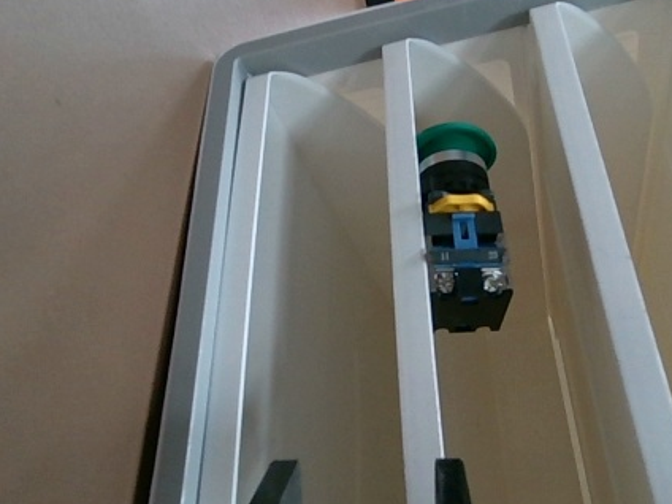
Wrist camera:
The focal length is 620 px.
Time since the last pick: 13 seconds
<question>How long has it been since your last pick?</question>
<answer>It has been 13 seconds since my last pick.</answer>
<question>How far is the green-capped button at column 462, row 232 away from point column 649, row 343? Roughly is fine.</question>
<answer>roughly 76 mm</answer>
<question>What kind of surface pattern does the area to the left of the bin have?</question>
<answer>It is a plain brownish surface with no bold pattern.</answer>
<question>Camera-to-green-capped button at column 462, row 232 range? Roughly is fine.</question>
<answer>roughly 220 mm</answer>
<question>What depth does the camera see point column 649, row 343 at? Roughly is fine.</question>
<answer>roughly 170 mm</answer>
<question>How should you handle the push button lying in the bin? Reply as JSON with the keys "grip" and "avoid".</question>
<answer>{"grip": "hold the sides of the body gently but firmly", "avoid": "scraping the divider walls or pulling on the screw terminals"}</answer>
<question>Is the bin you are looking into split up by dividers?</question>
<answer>Yes, it has dividers.</answer>
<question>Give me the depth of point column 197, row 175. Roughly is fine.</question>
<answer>roughly 263 mm</answer>
